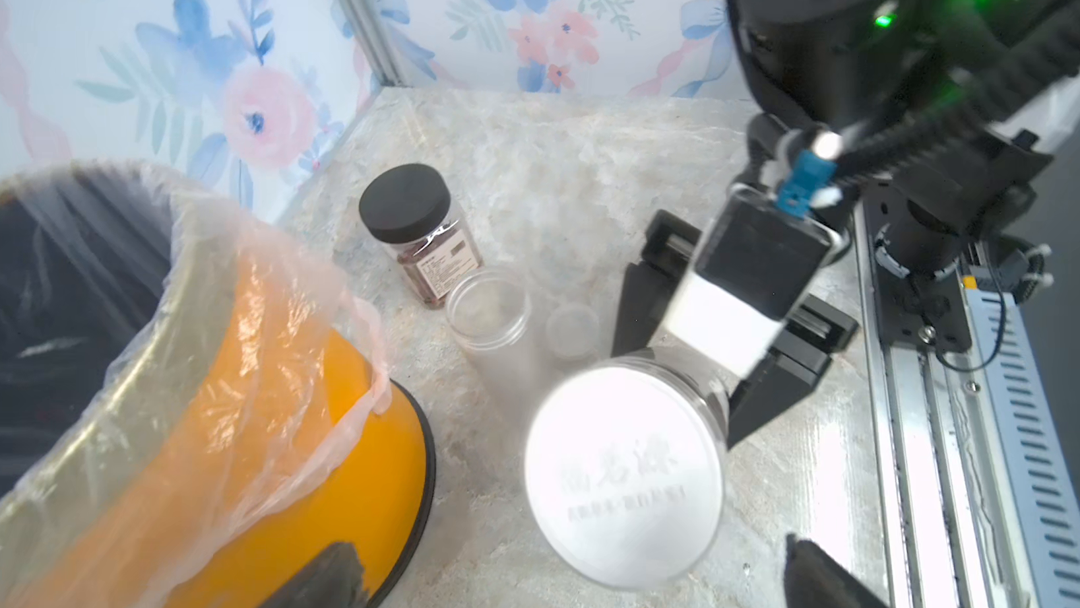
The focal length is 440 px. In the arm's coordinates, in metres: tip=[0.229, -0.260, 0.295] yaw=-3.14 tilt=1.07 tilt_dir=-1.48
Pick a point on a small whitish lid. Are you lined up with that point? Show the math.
Small whitish lid: pixel (624, 463)
Going straight down, the gripper lands at: (599, 579)
Gap right in the image ≈ 0.010 m
Gap up in the image ≈ 0.027 m
Image right, in the arm's axes = (cos(yaw), sin(yaw)) = (cos(-3.14), sin(-3.14)) = (-1.000, -0.002)
Image up, in the arm's axes = (-sin(yaw), cos(yaw)) = (0.002, -1.000)
Move = gap right * image right + gap up * image up = 0.010 * (-1.000, -0.002) + 0.027 * (0.002, -1.000) = (-0.010, -0.027) m
Goal = tip + move = (0.229, -0.260) + (-0.010, -0.027) = (0.219, -0.287) m
Length of the move = sqrt((-0.010)^2 + (-0.027)^2) = 0.029 m
Lined up (within 0.02 m)? 0.029 >= 0.02, so no
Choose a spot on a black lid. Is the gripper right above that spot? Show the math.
Black lid: pixel (404, 202)
Going straight down, the gripper lands at: (599, 579)
Gap right in the image ≈ -0.187 m
Gap up in the image ≈ 0.300 m
Image right, in the arm's axes = (cos(yaw), sin(yaw)) = (cos(-3.14), sin(-3.14)) = (-1.000, -0.002)
Image up, in the arm's axes = (-sin(yaw), cos(yaw)) = (0.002, -1.000)
Move = gap right * image right + gap up * image up = -0.187 * (-1.000, -0.002) + 0.300 * (0.002, -1.000) = (0.188, -0.300) m
Goal = tip + move = (0.229, -0.260) + (0.188, -0.300) = (0.417, -0.560) m
Length of the move = sqrt(0.188^2 + (-0.300)^2) = 0.354 m
Lined up (within 0.02 m)? 0.354 >= 0.02, so no
